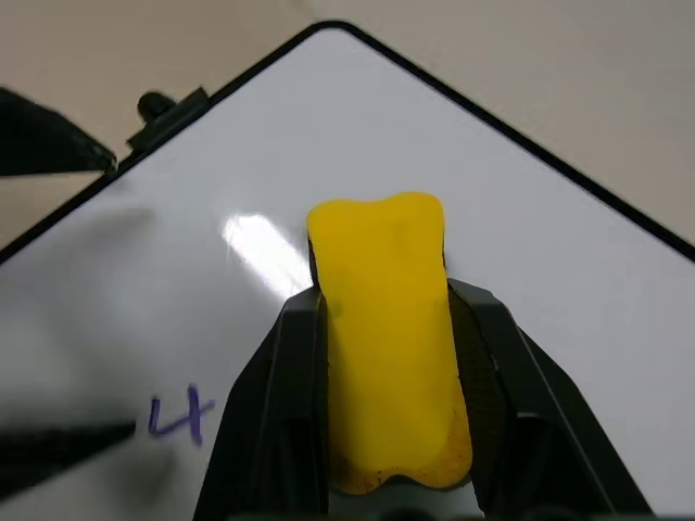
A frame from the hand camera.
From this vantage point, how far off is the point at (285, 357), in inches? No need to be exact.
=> approx. 3in
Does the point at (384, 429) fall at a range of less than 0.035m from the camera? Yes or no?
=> no
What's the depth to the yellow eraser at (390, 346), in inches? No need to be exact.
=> approx. 3in
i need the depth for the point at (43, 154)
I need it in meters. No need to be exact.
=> approx. 0.11m
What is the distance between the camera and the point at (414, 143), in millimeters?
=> approx. 138mm
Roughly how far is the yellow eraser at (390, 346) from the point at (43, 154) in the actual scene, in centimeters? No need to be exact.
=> approx. 10cm
